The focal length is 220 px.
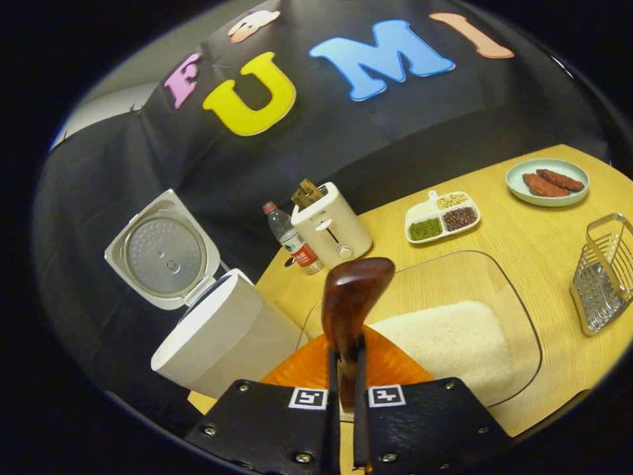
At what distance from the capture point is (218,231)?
34.73 inches

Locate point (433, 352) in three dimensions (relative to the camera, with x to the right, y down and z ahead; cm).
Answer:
(12.6, 14.8, 17.8)

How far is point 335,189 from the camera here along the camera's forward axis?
46.3cm

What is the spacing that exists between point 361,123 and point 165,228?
56.4cm

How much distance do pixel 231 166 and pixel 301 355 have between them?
75.6cm

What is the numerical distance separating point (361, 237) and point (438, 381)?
0.403 meters

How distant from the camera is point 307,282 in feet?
1.712

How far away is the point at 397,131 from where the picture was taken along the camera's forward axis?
46.8cm

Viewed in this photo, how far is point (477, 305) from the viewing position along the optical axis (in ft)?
0.626

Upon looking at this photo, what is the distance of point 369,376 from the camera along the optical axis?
0.076 meters

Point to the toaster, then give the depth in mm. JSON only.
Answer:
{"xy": [330, 224], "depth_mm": 417}

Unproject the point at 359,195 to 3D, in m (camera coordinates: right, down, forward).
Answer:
(0.129, -0.145, 0.623)

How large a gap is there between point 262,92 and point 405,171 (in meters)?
0.534

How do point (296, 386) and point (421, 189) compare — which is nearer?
point (296, 386)

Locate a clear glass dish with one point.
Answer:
(515, 316)

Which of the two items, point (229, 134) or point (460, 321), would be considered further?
point (229, 134)

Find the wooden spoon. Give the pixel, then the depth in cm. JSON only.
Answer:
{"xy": [351, 304], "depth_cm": 8.0}

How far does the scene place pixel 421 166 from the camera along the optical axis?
50.1cm

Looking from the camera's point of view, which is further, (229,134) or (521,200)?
(229,134)

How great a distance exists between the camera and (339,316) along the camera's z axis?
0.085 meters
